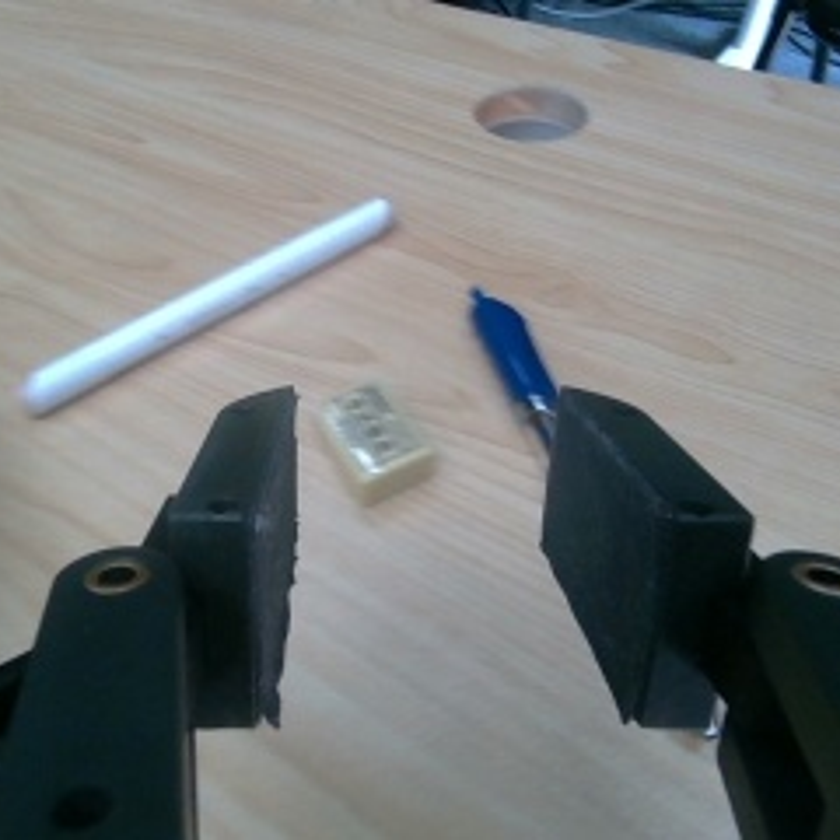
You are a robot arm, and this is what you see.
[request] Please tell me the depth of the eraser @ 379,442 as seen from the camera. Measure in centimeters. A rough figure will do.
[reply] 21 centimeters
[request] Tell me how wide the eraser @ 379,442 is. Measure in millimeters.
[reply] 24 millimeters
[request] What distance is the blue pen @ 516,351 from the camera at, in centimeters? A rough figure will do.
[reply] 23 centimeters
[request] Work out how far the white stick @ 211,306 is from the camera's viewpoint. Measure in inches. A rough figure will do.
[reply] 10 inches
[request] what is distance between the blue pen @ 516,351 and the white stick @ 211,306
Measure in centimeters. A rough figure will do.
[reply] 10 centimeters
